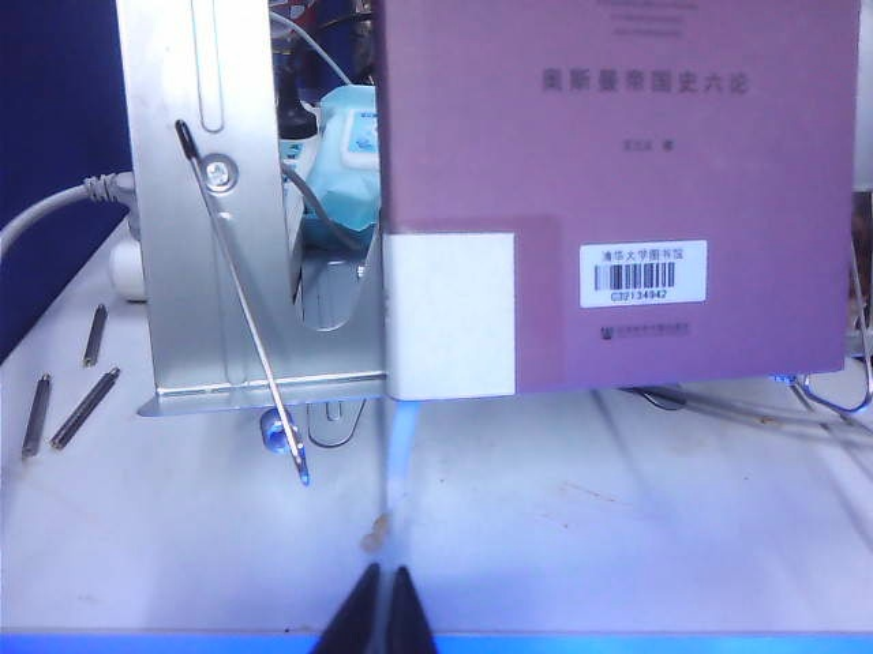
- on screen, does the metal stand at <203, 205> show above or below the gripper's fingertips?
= Above
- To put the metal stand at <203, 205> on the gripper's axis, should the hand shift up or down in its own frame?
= up
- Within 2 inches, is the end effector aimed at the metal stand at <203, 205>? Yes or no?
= No
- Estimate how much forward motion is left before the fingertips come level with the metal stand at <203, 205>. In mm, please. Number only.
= 97
